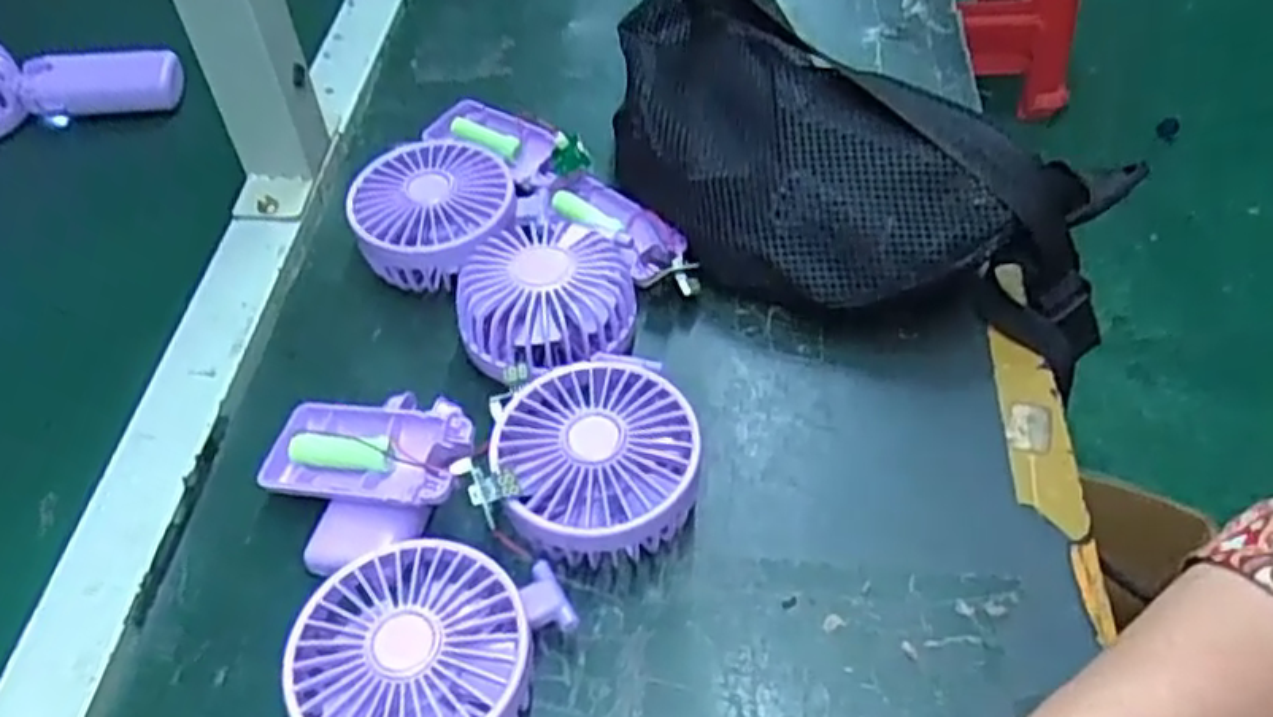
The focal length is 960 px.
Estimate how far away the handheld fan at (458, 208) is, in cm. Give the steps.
Edge pixels: (527, 119), (375, 273)
True span ≈ 12.0 cm
Apparent span = √((527 − 375)² + (273 − 119)²) = 216 px
Distance from the camera = focal length × true span / apparent span = 960 × 12.0 / 216 = 53.3 cm
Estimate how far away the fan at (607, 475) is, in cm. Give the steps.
Edge pixels: (488, 462), (700, 462)
True span ≈ 9.1 cm
Apparent span = 700 − 488 = 212 px
Distance from the camera = focal length × true span / apparent span = 960 × 9.1 / 212 = 41.2 cm
